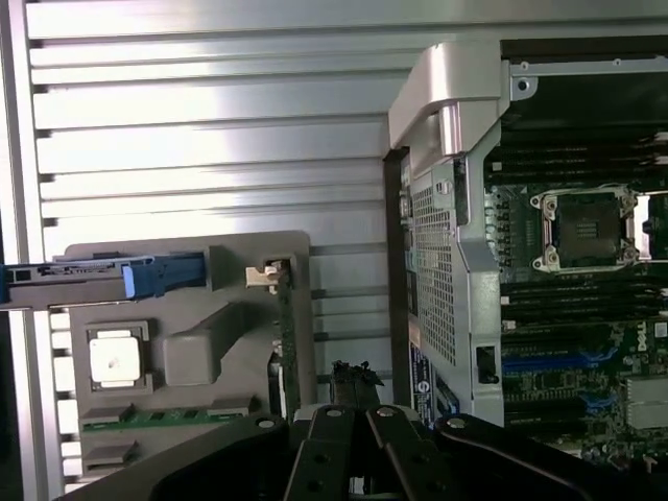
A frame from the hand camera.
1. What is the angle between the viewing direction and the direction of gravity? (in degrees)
2°
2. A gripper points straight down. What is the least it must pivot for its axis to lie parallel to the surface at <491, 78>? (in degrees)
87°
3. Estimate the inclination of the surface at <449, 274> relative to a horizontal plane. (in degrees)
90°
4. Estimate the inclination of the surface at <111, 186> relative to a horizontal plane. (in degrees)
0°
